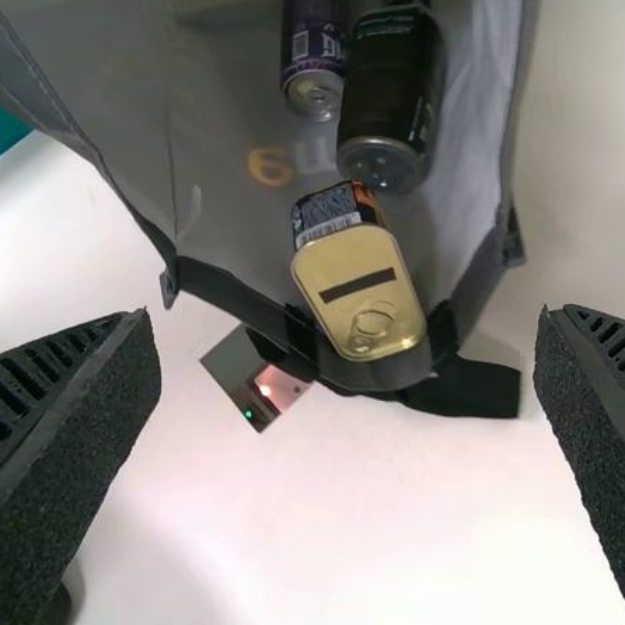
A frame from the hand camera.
- How wide must the gripper open to fit around the gold-lidded tin (inches)? Round it. Don't use digits.
- two inches
- camera to the gold-lidded tin distance pls
In inches, please. Round it. Don't use digits.
- eleven inches
